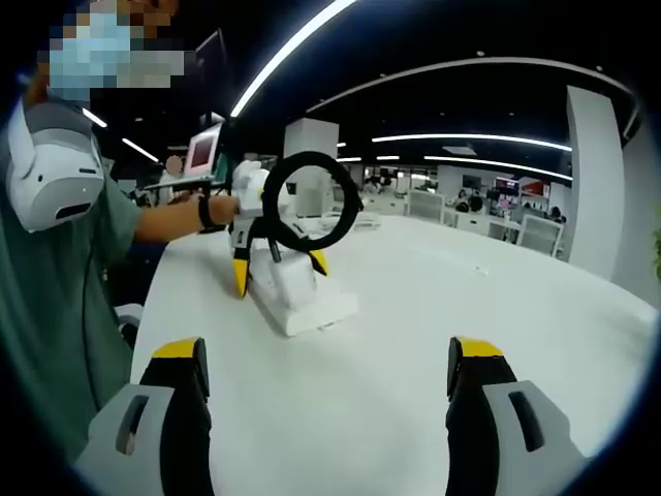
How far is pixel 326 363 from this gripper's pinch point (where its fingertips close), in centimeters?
7.7

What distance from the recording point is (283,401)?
137mm

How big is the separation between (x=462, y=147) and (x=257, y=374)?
5.857m

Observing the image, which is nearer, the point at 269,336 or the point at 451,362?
the point at 451,362

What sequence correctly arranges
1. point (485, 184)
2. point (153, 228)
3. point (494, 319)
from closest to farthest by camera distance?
point (494, 319) → point (153, 228) → point (485, 184)

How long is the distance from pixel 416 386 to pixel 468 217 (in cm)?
239.0

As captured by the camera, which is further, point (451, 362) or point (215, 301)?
point (215, 301)

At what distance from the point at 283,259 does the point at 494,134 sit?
4.938 meters

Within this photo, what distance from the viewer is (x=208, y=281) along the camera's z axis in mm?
315

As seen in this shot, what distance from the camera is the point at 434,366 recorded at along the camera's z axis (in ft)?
0.572

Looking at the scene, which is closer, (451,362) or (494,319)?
(451,362)

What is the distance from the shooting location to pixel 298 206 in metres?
4.818

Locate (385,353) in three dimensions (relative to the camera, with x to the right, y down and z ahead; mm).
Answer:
(57, 107, 197)

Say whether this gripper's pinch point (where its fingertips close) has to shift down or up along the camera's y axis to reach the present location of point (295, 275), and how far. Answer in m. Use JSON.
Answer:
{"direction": "up", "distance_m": 0.030}

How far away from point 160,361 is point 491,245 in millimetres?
947

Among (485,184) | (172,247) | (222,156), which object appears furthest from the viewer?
(485,184)

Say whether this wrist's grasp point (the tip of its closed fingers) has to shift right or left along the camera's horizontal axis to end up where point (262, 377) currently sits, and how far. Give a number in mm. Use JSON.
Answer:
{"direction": "left", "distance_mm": 68}

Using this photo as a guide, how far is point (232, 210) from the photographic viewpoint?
35.9 cm

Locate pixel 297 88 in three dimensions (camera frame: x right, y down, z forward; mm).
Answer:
(-563, -2868, 3156)

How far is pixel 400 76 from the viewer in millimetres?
2277

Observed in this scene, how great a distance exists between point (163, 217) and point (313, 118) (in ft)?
16.691

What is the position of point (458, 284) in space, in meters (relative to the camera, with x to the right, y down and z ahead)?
(0.243, 0.070, 0.359)

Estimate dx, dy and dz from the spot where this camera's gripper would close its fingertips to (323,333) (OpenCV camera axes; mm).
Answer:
(-17, 39, 100)

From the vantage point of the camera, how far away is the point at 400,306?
0.287 m

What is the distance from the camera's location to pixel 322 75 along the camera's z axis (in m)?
2.722

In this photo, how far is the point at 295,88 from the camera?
3.162 meters

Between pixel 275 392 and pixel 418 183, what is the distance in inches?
216.39
